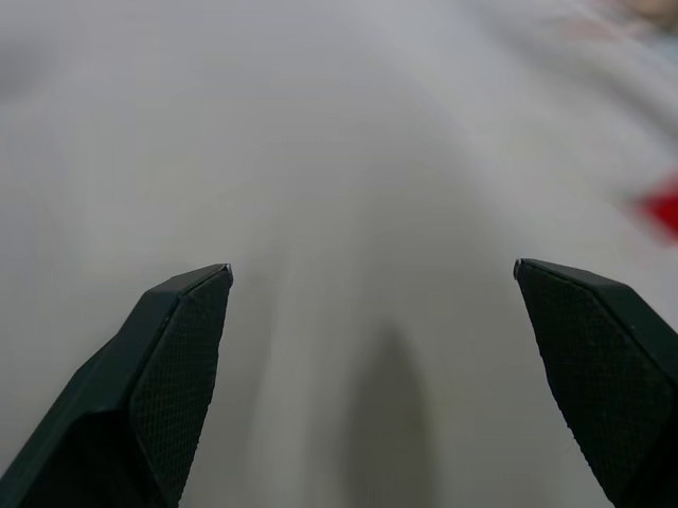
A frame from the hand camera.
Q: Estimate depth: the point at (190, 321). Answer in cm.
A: 7.4 centimeters
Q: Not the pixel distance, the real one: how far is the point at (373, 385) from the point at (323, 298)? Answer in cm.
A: 3.4 centimeters
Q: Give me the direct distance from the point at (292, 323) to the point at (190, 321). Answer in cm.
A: 6.3 centimeters
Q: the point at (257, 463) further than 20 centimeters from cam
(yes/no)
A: no
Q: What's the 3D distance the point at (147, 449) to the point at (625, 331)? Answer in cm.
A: 7.3 centimeters
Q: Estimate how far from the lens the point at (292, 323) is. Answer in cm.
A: 13.6 centimeters
